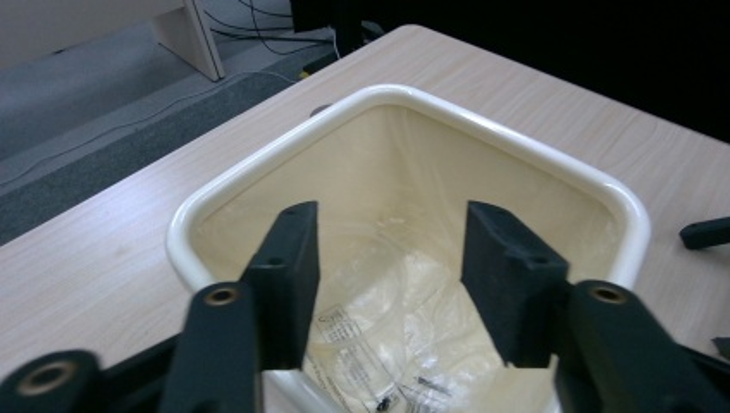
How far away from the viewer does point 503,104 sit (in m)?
0.439

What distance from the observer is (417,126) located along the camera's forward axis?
220 mm

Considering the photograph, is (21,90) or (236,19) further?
(236,19)

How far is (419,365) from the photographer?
25.0 centimetres

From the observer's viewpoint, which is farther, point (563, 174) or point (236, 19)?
point (236, 19)

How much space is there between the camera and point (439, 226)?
10.40 inches

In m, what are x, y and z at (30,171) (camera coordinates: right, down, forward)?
(-1.215, -0.126, 1.348)

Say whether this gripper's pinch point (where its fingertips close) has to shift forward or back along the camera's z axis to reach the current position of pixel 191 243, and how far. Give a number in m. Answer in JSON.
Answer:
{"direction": "forward", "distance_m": 0.033}

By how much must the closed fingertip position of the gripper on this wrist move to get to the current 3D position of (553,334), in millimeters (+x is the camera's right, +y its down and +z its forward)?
(27, 19, -38)

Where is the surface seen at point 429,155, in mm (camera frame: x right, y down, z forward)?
(41, -31, 229)

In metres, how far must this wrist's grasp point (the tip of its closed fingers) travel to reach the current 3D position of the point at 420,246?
0.187

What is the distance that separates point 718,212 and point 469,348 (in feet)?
0.901

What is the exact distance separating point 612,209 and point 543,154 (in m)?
0.039

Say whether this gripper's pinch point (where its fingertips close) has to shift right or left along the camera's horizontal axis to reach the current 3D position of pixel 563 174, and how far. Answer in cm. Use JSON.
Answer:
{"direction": "right", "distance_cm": 8.4}

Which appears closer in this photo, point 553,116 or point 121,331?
point 121,331

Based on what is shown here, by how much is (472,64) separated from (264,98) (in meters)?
1.279

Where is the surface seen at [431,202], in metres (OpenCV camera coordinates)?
(0.046, -0.002, 0.255)

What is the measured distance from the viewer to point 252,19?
2026mm

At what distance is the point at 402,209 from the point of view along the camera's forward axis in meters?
0.273

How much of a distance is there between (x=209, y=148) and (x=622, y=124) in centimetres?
45.8

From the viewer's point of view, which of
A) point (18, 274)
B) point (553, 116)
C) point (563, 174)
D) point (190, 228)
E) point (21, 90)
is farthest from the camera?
point (21, 90)

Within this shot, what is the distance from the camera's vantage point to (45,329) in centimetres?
27.8

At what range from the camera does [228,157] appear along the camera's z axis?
395 mm

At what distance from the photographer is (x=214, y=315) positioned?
0.206 feet

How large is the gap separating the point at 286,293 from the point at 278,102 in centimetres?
41.7

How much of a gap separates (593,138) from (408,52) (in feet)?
0.857

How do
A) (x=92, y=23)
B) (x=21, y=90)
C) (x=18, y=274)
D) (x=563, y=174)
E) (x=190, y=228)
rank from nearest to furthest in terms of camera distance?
(x=190, y=228)
(x=563, y=174)
(x=18, y=274)
(x=92, y=23)
(x=21, y=90)
